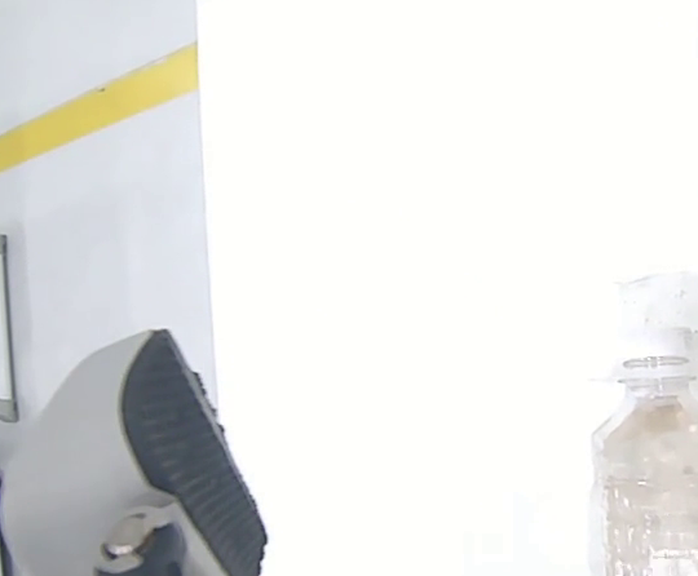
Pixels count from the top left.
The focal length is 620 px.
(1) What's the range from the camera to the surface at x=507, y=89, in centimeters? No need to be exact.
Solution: It's roughly 31 cm from the lens.
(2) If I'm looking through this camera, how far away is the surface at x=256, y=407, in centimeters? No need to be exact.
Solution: Around 40 cm.
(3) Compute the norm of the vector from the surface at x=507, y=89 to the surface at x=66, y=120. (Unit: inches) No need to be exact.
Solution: I get 62 in.
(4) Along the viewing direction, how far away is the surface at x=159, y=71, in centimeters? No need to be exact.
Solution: Roughly 148 cm from the viewpoint.
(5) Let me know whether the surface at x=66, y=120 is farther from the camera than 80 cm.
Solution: yes
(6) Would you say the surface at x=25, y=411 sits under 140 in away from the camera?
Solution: yes
